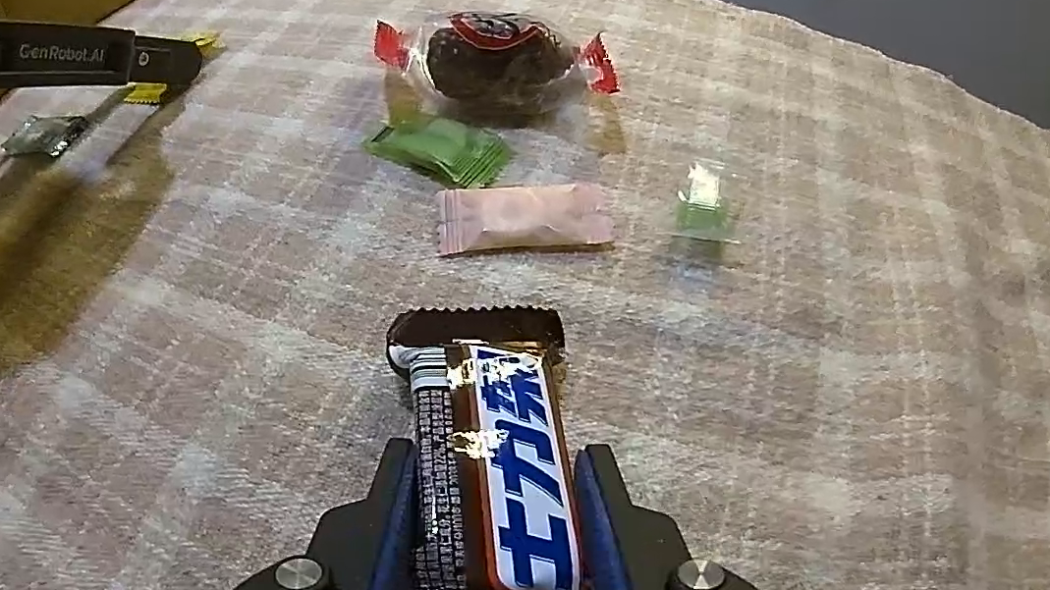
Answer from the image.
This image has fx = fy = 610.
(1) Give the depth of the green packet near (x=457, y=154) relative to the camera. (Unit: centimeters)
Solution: I'd say 18.4 cm.
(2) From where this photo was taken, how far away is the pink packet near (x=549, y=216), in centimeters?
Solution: 16.8 cm from the camera.
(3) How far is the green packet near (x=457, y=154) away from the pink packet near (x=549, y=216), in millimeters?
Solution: 38 mm
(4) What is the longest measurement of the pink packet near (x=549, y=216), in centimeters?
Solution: 4.8 cm or so.
